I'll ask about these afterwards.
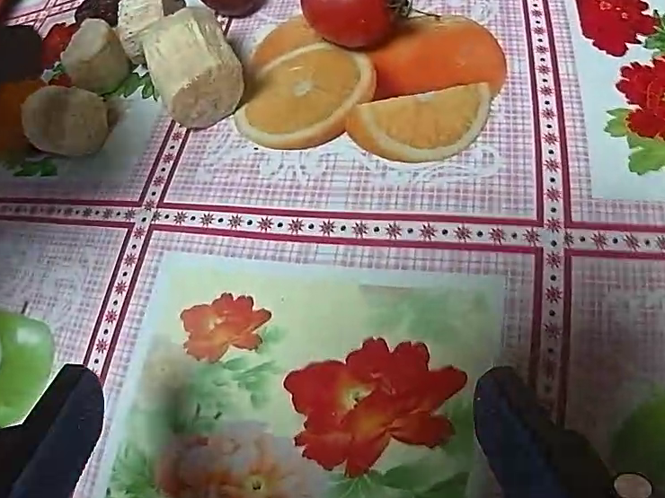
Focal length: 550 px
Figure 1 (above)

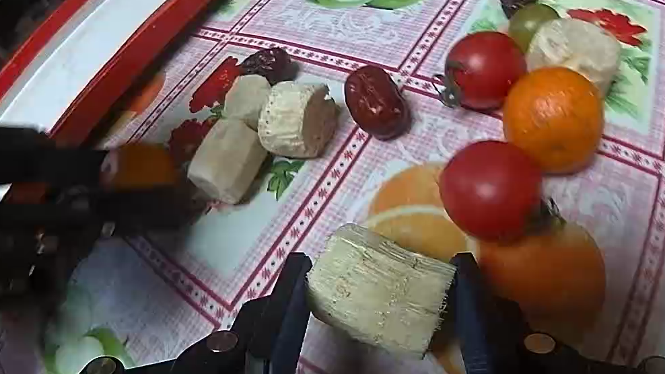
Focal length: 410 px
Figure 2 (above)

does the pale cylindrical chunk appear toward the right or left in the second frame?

Left

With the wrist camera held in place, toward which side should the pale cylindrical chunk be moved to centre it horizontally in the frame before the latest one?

Right

